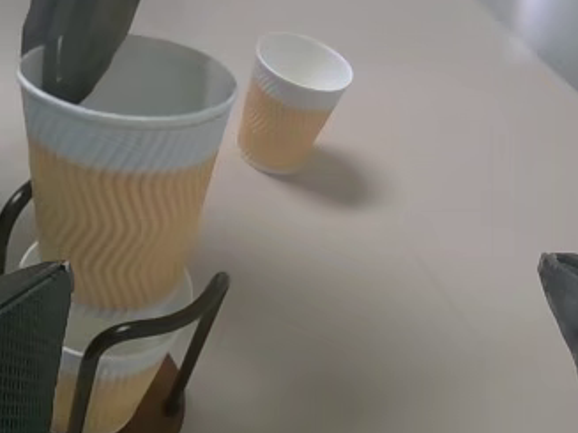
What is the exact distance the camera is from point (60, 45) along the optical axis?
8.59 inches

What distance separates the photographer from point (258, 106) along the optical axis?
1.547 ft

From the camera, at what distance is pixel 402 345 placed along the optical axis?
0.423 metres

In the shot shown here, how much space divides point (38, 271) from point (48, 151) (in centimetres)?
12.7

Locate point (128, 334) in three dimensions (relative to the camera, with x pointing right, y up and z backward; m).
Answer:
(-0.054, -0.040, -0.230)

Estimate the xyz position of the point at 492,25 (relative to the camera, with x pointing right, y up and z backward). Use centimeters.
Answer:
(25.2, 23.8, -88.5)

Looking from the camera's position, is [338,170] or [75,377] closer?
[75,377]

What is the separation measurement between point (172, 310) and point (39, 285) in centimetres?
18.1

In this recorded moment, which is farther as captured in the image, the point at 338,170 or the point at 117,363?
the point at 338,170

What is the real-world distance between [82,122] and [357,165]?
359 millimetres

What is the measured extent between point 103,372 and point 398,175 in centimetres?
34.6

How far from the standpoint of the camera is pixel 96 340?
0.763ft

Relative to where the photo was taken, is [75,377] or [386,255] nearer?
[75,377]

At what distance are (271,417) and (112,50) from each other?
207mm

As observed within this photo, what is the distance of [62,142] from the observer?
8.02 inches

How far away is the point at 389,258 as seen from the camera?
47.5cm

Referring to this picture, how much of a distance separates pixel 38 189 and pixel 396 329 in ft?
0.866

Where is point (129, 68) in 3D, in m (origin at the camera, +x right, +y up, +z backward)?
(-0.055, 0.051, -0.237)

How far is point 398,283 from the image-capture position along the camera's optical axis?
0.461m

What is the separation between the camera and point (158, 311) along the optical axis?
261 mm

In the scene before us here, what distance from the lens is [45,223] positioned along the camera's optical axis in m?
0.235
